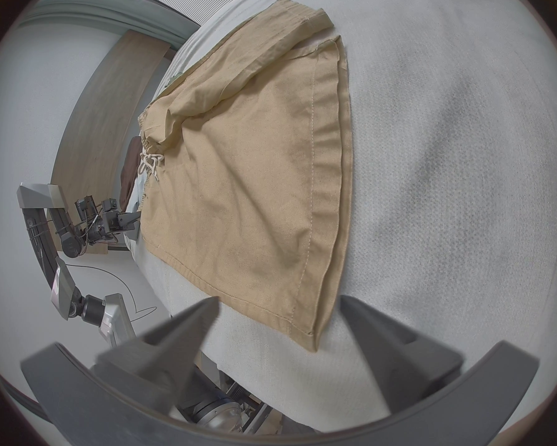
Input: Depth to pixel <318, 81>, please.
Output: about 101 millimeters
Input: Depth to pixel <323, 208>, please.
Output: about 97 millimeters
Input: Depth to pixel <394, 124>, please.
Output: about 71 millimeters
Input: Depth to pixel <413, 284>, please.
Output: about 65 millimeters
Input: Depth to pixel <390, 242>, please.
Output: about 74 millimeters
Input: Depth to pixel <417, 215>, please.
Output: about 66 millimeters
